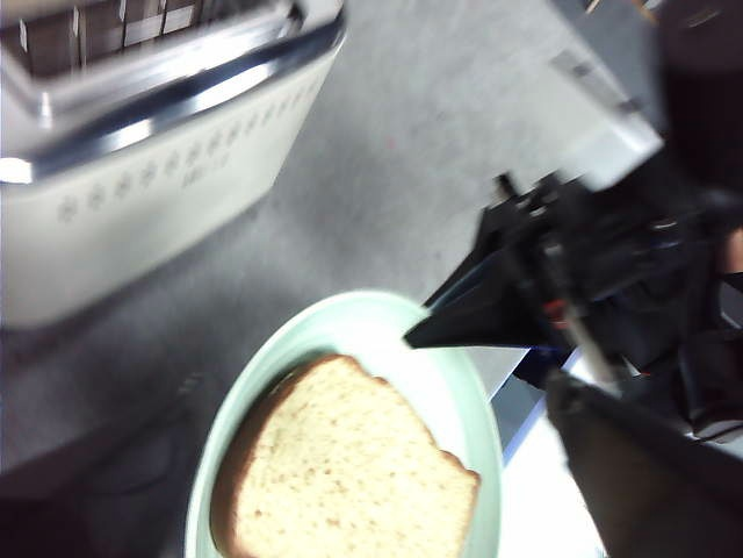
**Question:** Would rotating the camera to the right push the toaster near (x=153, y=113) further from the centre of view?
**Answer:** Yes

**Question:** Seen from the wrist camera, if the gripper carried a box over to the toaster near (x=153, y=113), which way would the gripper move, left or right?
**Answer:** Left

